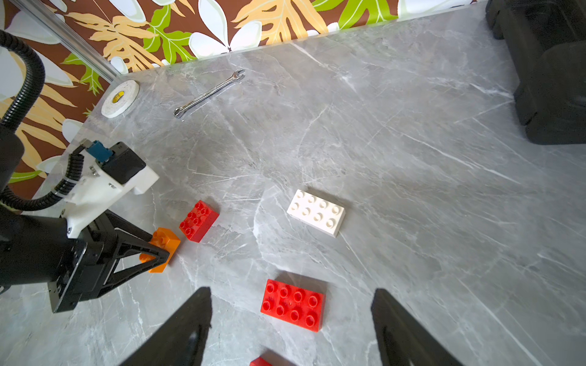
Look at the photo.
[request] how far is the white brick located at (x=315, y=213) in front of gripper along the direction its pointing
[reply] approx. 14.2 cm
[request] Is the white brick located at (x=315, y=213) left or right of the robot hand?
[reply] right
